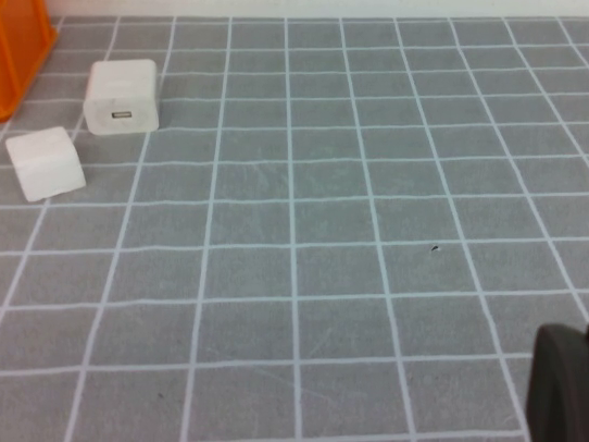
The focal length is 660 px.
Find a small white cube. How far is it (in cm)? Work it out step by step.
Position in the image: (44, 156)
Edges: (36, 131), (55, 195)
Apparent span = √((55 − 36)² + (195 − 131)²) = 67 px
Real span ≈ 4.3 cm
Depth = focal length × real span ÷ apparent span = 660 × 4.3 ÷ 67 = 42.4 cm
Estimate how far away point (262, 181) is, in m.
0.456
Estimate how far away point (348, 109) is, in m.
0.532
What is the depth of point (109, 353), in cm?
34.3
